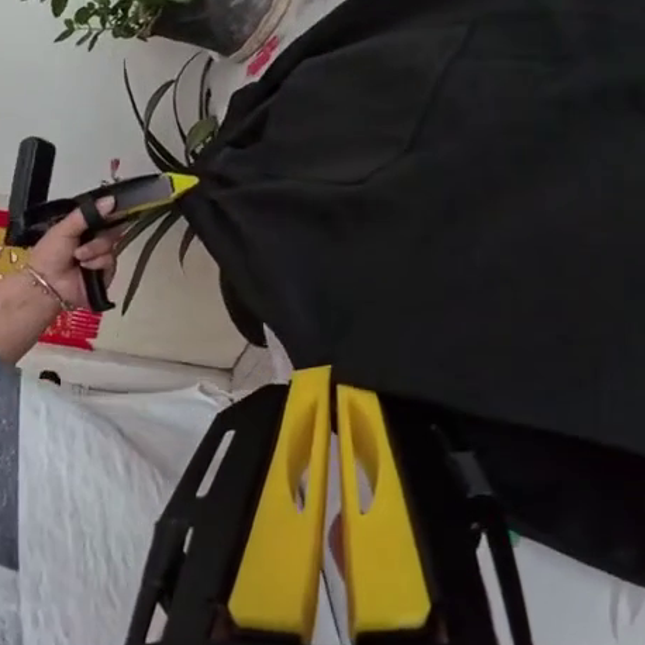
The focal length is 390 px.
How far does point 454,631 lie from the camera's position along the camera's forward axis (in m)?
0.049

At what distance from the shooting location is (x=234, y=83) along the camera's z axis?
709 mm

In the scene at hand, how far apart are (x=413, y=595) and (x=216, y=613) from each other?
0.034 metres

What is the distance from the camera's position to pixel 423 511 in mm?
72

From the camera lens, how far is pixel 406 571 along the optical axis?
0.060m

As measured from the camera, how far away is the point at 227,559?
0.062 metres

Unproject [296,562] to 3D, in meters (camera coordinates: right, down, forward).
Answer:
(-0.005, 0.043, 0.062)

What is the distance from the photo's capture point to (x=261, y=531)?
6.8 cm

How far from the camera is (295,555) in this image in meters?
0.063

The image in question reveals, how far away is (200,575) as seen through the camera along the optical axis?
0.192 feet

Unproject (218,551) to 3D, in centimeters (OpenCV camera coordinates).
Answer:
(-1.9, 4.2, 6.3)

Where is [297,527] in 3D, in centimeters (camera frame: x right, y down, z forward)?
(-0.5, 3.9, 6.9)

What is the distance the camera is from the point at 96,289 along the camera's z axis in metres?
0.362
